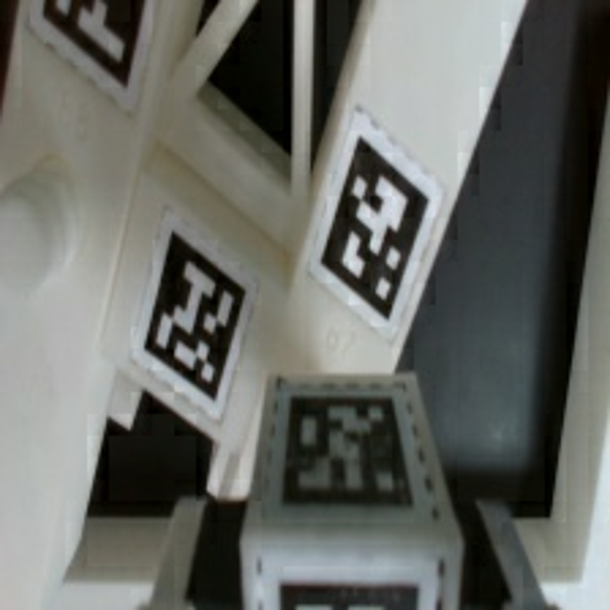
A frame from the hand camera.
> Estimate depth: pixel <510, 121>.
19.9 centimeters
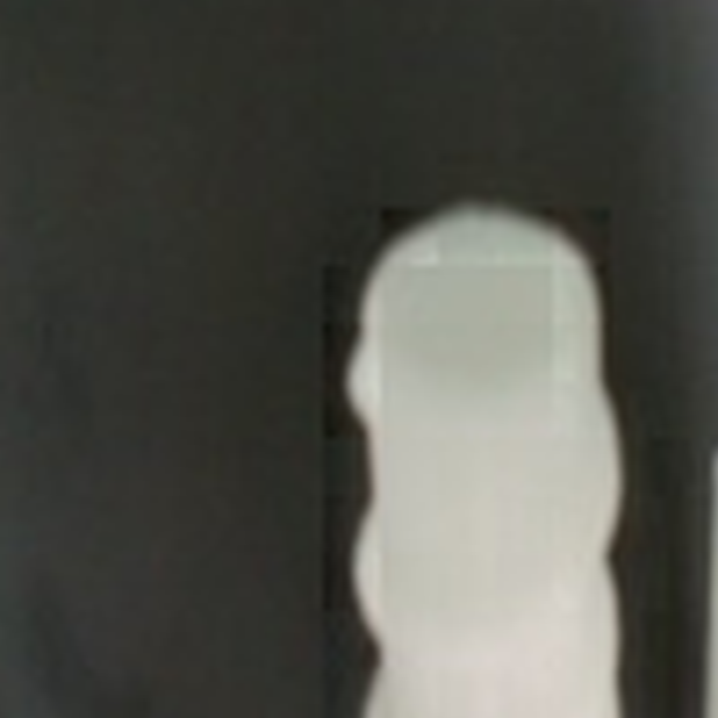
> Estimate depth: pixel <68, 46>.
15.1 centimeters
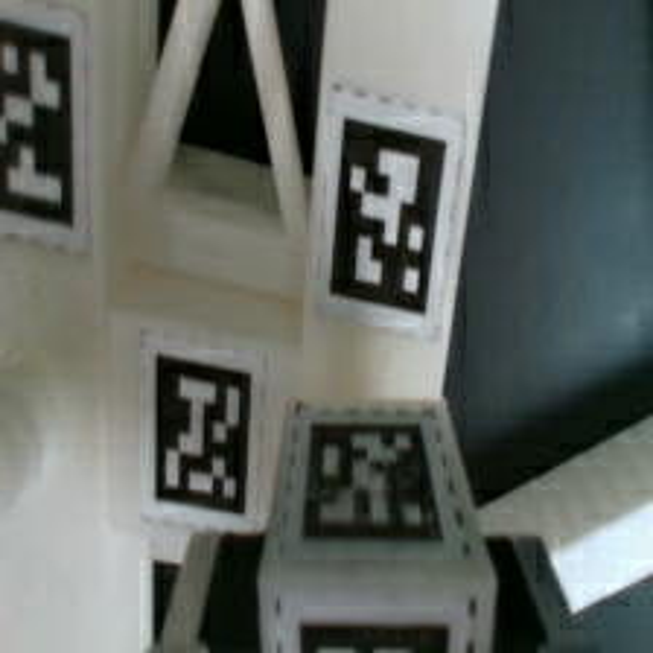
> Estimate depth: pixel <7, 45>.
8.4 centimeters
